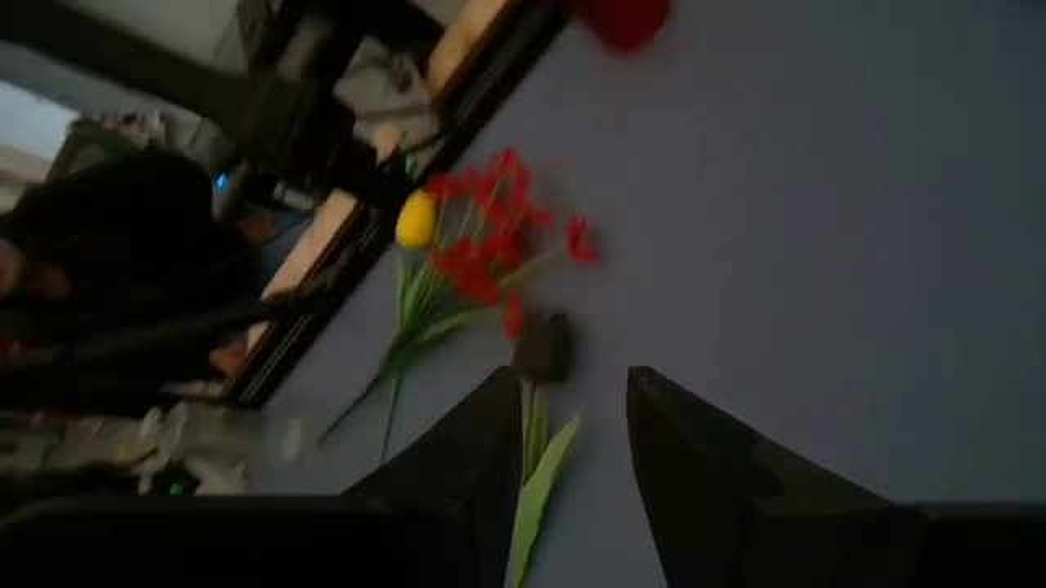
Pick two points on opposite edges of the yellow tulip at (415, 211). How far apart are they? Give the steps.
Physical span ≈ 4.7 cm
Opposite edges: (415, 191), (415, 247)
Span in the image = 247 − 191 = 56 px
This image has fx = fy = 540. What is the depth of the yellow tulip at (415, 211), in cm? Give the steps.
Distance = focal length × physical span / span in the image = 540 × 4.7 / 56 = 45.3 cm
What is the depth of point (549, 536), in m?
0.299
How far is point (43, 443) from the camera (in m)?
4.637
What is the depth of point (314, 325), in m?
0.574
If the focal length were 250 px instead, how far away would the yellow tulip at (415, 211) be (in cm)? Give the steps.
Distance = focal length × physical span / span in the image = 250 × 4.7 / 56 = 21.0 cm
